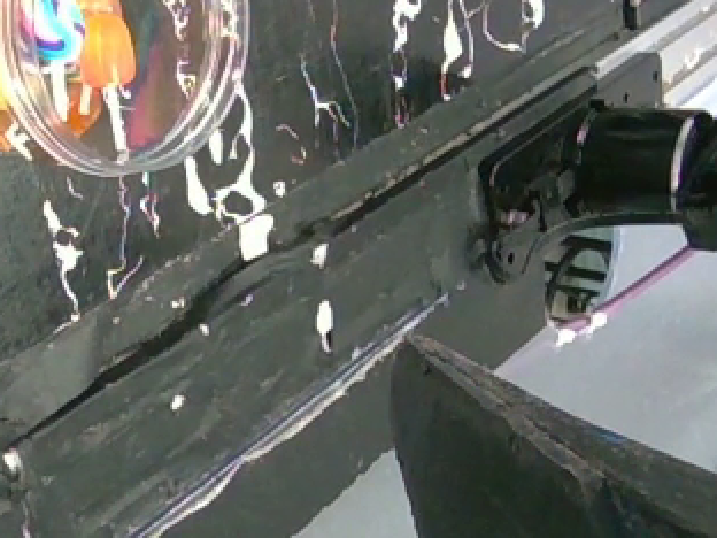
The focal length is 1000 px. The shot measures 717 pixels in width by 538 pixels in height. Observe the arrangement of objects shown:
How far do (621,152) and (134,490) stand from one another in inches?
12.98

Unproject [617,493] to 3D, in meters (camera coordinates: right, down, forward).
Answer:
(0.021, 0.019, 0.094)

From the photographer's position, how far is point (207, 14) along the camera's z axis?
0.294 metres

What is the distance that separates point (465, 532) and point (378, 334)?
1.190 feet

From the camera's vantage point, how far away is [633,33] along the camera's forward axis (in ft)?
2.168

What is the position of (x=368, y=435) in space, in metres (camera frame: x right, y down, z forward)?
(0.003, 0.078, 0.488)

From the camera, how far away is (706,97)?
0.757 meters

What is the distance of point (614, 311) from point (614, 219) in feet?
0.381

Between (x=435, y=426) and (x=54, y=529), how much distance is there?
250 millimetres

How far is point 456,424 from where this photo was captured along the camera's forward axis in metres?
0.128

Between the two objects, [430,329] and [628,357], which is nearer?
[430,329]

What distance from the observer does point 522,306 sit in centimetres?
59.1

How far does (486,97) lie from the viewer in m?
0.529

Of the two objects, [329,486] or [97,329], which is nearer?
[97,329]

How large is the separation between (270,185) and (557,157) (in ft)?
0.732

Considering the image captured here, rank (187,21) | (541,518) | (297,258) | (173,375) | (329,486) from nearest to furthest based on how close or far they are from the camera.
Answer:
(541,518) < (187,21) < (173,375) < (297,258) < (329,486)

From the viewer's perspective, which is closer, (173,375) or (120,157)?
(120,157)

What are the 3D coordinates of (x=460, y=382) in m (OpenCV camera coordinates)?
(0.012, 0.014, 0.128)

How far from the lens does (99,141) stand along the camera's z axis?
269 millimetres

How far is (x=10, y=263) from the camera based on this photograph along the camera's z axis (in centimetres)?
30.9

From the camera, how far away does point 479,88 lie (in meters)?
0.523

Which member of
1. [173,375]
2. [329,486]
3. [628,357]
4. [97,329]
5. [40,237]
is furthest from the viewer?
[628,357]

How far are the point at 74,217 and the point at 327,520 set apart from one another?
214 mm
